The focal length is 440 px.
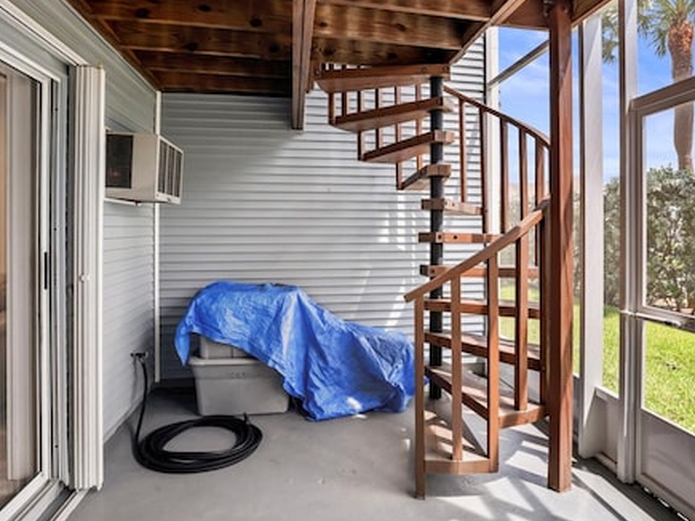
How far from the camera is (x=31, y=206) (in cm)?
227

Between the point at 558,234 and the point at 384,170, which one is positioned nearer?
the point at 558,234

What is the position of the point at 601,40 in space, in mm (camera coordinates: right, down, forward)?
(1585, -1369, 2614)

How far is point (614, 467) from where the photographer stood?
2.58m

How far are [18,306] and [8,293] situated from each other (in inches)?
3.6

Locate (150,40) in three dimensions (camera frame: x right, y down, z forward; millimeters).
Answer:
(-1287, -1454, 2943)

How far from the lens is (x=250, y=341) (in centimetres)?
337

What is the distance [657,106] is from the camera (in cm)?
225

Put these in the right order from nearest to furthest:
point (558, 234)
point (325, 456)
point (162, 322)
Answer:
point (558, 234) → point (325, 456) → point (162, 322)

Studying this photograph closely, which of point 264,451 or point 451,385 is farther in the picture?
point 264,451

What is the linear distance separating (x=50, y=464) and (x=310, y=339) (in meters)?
1.68

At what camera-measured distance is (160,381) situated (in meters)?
4.13

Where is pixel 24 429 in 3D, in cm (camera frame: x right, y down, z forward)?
(-157, 82, 231)

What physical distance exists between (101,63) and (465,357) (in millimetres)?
3727

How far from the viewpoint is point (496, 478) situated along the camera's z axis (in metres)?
2.56

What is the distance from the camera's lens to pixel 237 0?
2.57 meters

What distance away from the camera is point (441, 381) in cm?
274

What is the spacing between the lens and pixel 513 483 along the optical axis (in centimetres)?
251

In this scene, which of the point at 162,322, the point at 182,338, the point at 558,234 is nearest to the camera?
the point at 558,234

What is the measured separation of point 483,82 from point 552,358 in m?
2.99

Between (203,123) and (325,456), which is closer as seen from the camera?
(325,456)

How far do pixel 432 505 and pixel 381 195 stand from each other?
2.72 metres

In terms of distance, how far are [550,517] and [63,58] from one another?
3.38 meters
